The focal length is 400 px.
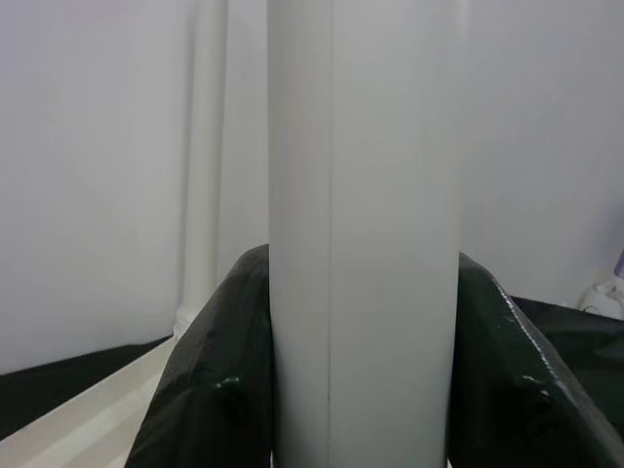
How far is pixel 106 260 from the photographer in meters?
0.38

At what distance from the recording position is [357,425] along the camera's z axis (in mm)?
61

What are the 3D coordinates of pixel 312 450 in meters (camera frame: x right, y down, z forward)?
(-0.001, 0.035, 0.063)

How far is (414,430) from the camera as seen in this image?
0.06m

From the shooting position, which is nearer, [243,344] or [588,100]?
[243,344]

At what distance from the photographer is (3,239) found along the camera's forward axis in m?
0.32

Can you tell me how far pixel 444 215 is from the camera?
6.1 cm

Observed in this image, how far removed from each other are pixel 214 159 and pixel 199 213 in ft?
0.20

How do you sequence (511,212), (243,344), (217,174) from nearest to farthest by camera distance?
(243,344) → (217,174) → (511,212)

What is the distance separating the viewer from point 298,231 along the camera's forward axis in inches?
2.42

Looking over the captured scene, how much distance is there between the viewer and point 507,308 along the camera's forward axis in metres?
0.06

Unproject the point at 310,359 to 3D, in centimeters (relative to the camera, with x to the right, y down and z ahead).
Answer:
(-0.1, 2.0, 6.2)

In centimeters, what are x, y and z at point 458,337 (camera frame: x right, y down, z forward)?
(2.3, 1.7, 6.5)

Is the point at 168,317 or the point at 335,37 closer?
the point at 335,37

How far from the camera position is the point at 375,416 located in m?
0.06

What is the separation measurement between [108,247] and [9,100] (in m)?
0.14

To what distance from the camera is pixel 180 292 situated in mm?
426

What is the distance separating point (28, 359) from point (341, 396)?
407 mm

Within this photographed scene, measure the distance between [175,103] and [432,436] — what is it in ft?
1.26

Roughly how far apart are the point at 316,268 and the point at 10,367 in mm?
411

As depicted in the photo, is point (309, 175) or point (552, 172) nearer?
point (309, 175)

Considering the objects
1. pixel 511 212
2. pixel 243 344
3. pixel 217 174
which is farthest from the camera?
pixel 511 212
